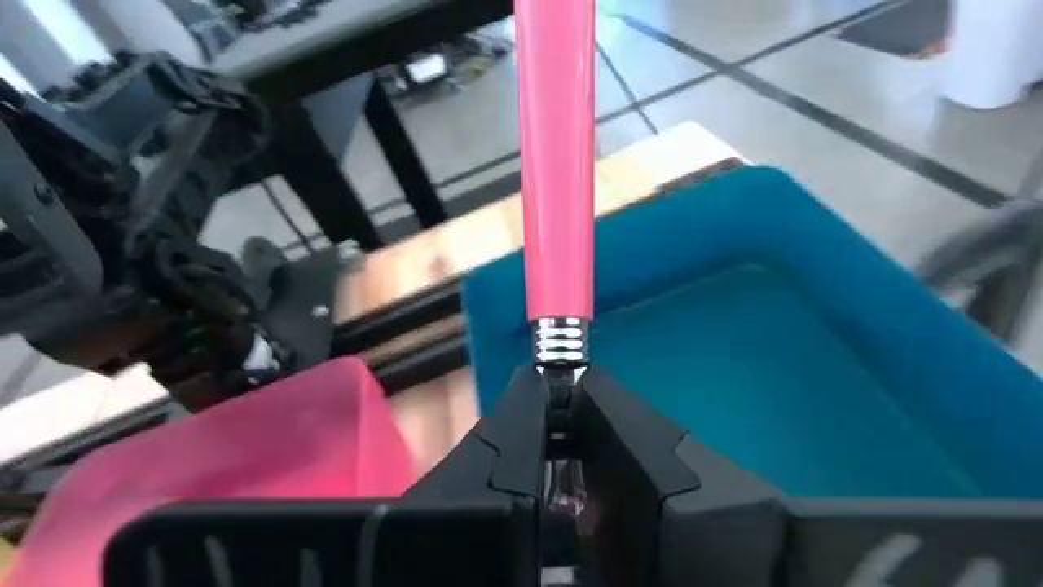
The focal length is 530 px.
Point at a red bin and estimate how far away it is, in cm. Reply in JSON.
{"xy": [245, 473], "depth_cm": 31.9}
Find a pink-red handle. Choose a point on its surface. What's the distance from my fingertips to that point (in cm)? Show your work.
Where the fingertips would meet: at (568, 386), depth ≈ 10.9 cm
Pink-red handle: at (554, 163), depth ≈ 10.4 cm
Ahead = object depth − fingertip depth = 10.4 − 10.9 = -0.5 cm
Right of the fingertips ≈ -0.3 cm
Down from the fingertips ≈ -4.5 cm
Total distance = √(ahead² + right² + down²) = √((-0.5)² + (-0.3)² + (-4.5)²) = 4.5 cm
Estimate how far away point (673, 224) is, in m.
0.303
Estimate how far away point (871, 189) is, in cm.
151.0
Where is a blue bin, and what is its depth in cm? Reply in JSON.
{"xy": [783, 326], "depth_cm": 28.0}
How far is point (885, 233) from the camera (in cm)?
138.0
